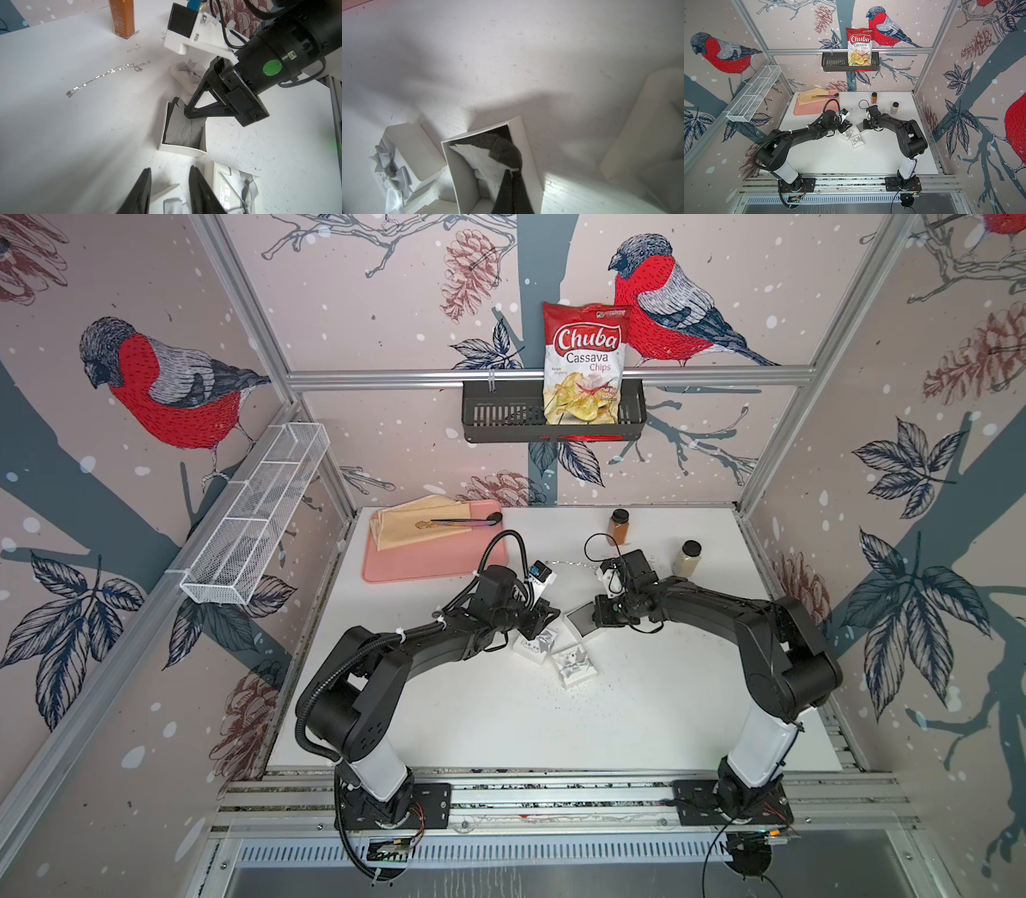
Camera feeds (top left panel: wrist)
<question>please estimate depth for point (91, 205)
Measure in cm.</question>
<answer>15.0 centimetres</answer>
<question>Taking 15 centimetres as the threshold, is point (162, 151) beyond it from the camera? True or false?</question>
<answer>true</answer>
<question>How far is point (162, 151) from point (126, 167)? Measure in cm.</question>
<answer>5.8 centimetres</answer>
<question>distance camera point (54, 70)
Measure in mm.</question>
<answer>231 millimetres</answer>
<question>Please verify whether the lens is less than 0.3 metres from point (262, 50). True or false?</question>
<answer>true</answer>
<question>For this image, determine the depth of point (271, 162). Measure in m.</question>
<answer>0.228 metres</answer>
